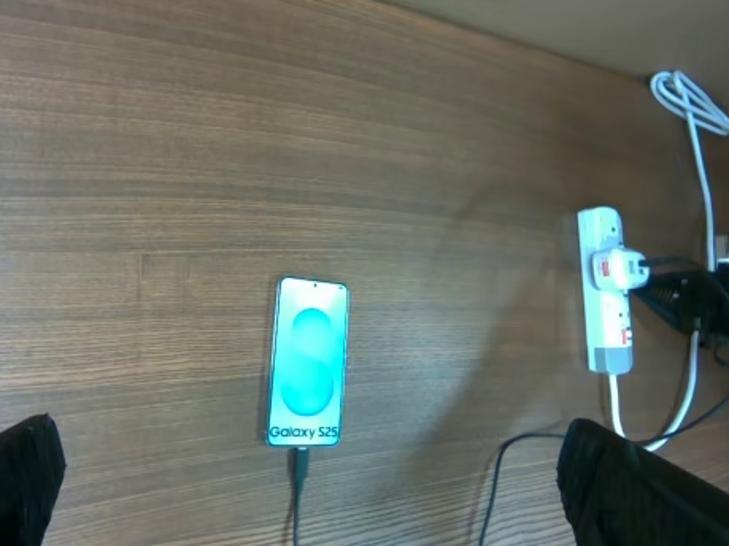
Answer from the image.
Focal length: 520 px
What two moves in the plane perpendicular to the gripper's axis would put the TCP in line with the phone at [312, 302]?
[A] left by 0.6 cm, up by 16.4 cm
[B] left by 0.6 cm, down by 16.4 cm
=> B
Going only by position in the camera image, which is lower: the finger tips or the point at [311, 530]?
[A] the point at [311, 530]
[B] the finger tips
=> A
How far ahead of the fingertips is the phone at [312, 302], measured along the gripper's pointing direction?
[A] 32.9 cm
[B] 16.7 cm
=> A
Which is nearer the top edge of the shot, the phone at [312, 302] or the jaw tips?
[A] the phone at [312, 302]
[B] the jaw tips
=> A
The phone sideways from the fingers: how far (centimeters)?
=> Left by 0.6 cm.
